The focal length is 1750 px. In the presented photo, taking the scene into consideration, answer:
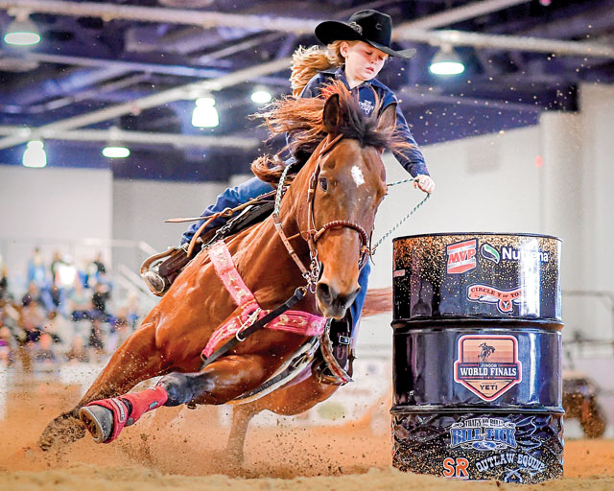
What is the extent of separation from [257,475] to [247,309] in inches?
50.5

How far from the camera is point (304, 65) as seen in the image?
8271 mm

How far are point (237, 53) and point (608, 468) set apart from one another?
10.8 m

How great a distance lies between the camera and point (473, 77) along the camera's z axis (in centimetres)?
2112

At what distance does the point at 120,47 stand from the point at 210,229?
10851mm

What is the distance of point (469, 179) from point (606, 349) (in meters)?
2.91

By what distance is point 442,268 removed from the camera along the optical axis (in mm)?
7330

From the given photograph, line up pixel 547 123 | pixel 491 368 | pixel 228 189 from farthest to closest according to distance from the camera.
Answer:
1. pixel 547 123
2. pixel 228 189
3. pixel 491 368

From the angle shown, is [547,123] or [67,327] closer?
[67,327]

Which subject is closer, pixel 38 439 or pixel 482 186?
pixel 38 439

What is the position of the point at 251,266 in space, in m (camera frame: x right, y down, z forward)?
(-0.22, 0.08, 7.04)

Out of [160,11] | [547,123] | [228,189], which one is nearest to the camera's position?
[228,189]

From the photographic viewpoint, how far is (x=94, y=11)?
54.8ft

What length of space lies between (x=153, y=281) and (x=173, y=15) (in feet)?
30.8

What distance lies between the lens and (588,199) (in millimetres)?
22478

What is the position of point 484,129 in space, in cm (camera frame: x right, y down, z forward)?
(222, -145, 2193)

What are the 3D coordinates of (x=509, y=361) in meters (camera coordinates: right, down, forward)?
(0.84, 0.48, 7.20)

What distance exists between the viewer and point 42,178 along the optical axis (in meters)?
21.2

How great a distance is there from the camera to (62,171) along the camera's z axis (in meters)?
22.7

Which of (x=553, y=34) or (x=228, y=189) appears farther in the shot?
(x=553, y=34)

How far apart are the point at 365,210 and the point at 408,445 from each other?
1679 mm

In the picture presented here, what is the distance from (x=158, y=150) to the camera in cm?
1764

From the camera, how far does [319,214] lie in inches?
243
